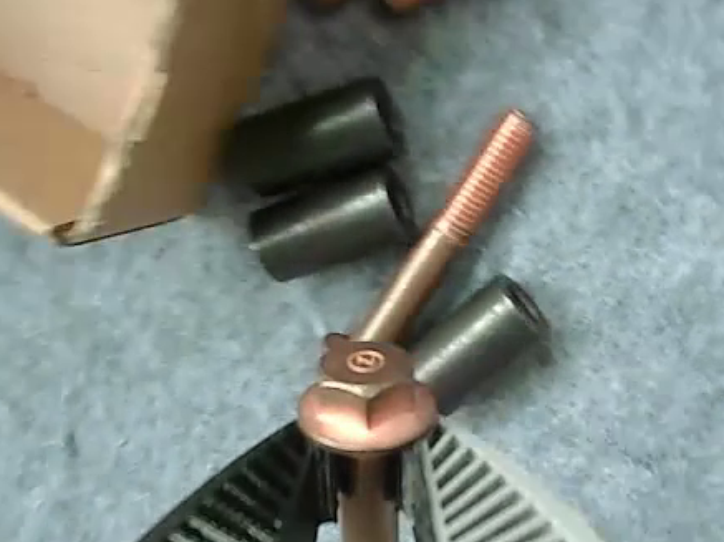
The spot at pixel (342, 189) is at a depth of 16.3 cm.
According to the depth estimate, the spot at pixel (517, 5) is 15.8 cm from the camera.
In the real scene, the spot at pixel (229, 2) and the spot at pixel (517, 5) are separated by 5.9 cm, point to point.
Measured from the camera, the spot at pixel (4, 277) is 21.4 cm away.
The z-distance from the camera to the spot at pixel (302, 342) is 18.8 cm.
